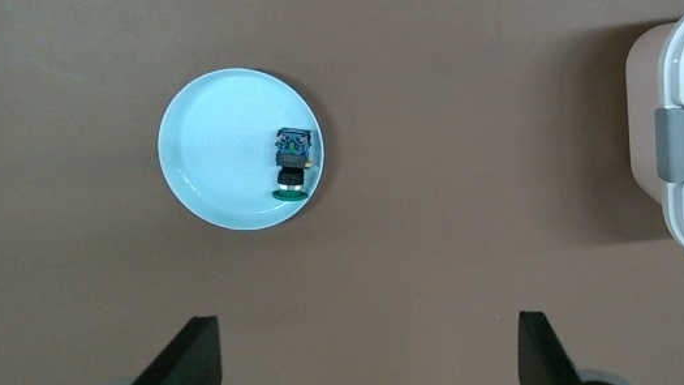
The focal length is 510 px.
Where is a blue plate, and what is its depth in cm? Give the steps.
Position in the image: (222, 122)
Opposite edges: (158, 148), (322, 148)
Size in the image = 322 − 158 = 164 px
True size ≈ 18.4 cm
Distance from the camera = focal length × true size / size in the image = 510 × 18.4 / 164 = 57.2 cm
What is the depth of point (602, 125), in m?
0.578
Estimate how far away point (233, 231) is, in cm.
59.8
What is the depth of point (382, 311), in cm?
61.6
